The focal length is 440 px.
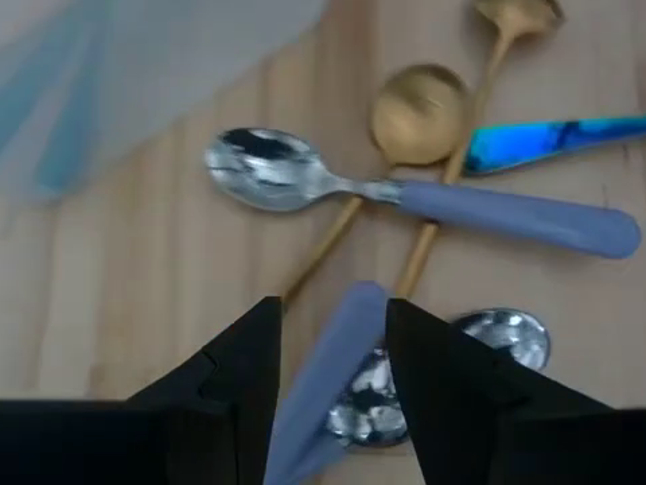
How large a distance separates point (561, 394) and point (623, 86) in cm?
18.4

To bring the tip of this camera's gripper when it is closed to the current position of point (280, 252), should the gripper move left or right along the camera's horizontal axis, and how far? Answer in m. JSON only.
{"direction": "left", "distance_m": 0.023}

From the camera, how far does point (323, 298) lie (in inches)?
7.01

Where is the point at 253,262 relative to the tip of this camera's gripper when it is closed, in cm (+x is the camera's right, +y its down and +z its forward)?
(-3.4, -1.2, 7.3)

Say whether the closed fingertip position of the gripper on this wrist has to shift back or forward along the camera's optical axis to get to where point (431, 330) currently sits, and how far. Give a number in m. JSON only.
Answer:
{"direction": "back", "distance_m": 0.024}

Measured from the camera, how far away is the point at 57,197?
0.630ft

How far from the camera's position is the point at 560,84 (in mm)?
194

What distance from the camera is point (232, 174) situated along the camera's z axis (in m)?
0.18

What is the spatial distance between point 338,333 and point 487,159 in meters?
0.10

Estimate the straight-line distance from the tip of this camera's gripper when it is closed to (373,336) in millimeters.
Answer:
46

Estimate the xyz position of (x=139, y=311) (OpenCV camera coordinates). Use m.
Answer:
(-0.078, 0.029, 0.179)

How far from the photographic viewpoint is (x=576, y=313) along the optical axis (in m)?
0.17

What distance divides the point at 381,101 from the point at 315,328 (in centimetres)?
9.7

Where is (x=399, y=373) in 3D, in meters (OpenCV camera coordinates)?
(0.017, 0.029, 0.096)

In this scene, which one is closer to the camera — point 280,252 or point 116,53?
point 280,252

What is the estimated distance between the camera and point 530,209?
0.17 metres

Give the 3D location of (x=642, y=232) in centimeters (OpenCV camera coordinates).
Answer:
(12.8, -0.4, 17.9)

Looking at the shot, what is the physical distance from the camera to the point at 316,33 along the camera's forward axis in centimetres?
20.5

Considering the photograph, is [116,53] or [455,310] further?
[116,53]

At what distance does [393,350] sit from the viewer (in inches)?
3.91

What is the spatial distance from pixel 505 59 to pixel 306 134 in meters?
0.10

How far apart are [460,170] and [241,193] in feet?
0.30

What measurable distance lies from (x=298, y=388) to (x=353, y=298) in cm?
3.7

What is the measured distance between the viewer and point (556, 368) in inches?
6.66
